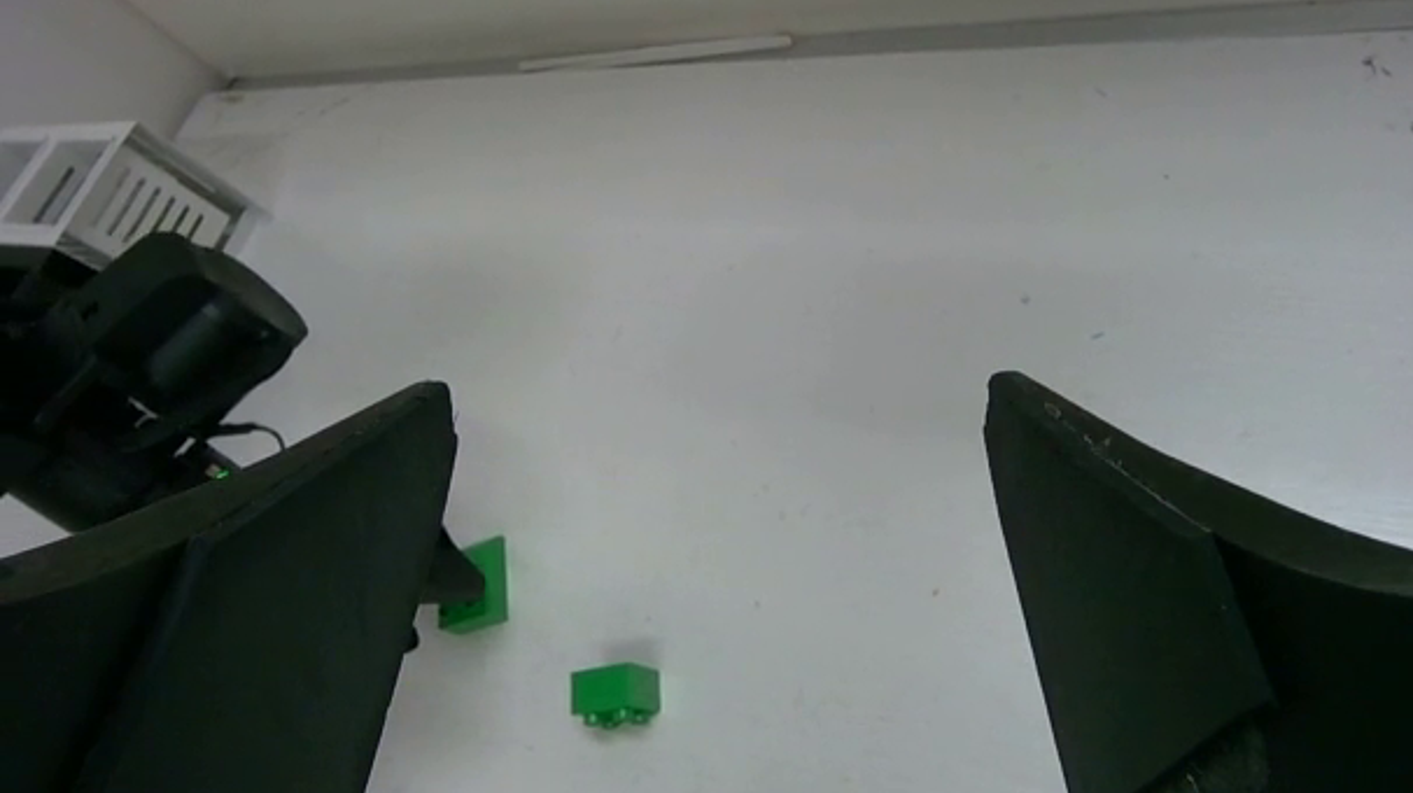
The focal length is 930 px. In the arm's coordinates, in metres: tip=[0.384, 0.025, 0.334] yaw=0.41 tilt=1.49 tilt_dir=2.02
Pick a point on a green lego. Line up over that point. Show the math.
Green lego: at (614, 696)
Spot straight below the gripper: (1005, 711)
Offset right in the image: about -0.172 m
Offset up in the image: about 0.013 m
Image right, in the arm's axes = (cos(yaw), sin(yaw)) = (cos(0.41), sin(0.41)) = (0.917, 0.399)
Image up, in the arm's axes = (-sin(yaw), cos(yaw)) = (-0.399, 0.917)
Move = offset right * image right + offset up * image up = -0.172 * (0.917, 0.399) + 0.013 * (-0.399, 0.917) = (-0.163, -0.057) m
Goal = tip + move = (0.384, 0.025) + (-0.163, -0.057) = (0.221, -0.032) m
Distance to move = sqrt((-0.163)^2 + (-0.057)^2) = 0.173 m
Lined up to begin with (within 0.02 m)? 0.173 >= 0.02, so no
